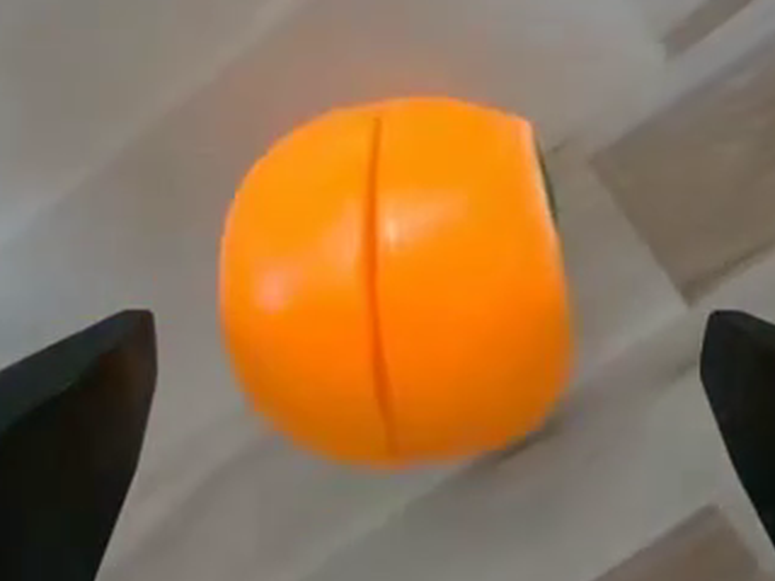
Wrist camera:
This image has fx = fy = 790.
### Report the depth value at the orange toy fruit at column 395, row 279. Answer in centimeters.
9.7 cm

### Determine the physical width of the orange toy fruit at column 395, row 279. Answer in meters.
0.047 m

